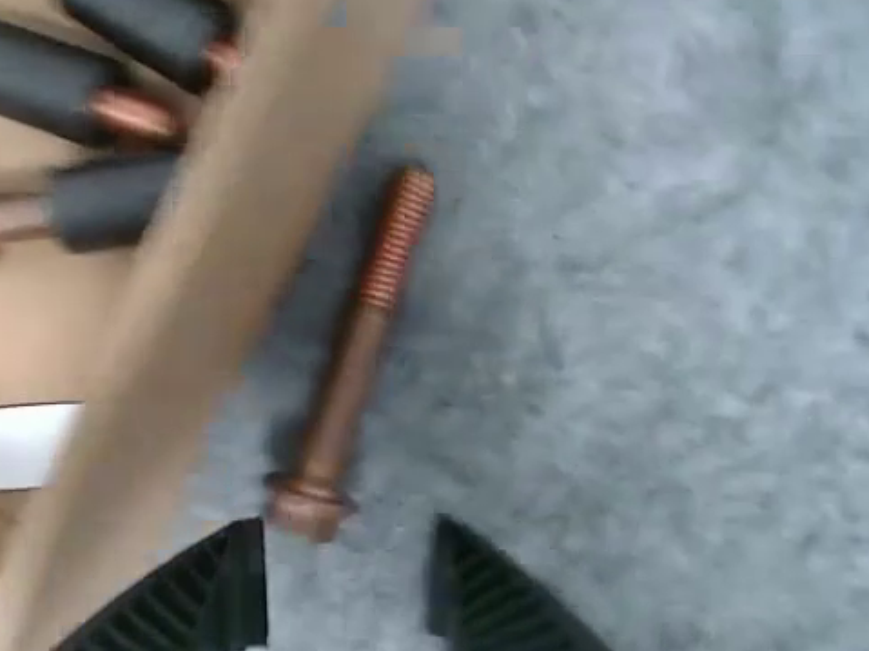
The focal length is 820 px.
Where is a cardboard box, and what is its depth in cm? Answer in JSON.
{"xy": [193, 330], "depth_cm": 12.6}
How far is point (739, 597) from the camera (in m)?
0.16
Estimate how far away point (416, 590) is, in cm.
17.3
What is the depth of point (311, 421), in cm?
16.3
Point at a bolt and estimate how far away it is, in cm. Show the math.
Pixel: (352, 361)
Edge pixels: (300, 534), (402, 169)
Apparent size = sqrt((402 - 300)^2 + (534 - 169)^2) = 379 px
Physical size: about 7.4 cm
Distance = focal length * physical size / apparent size = 820 * 7.4 / 379 = 16.0 cm
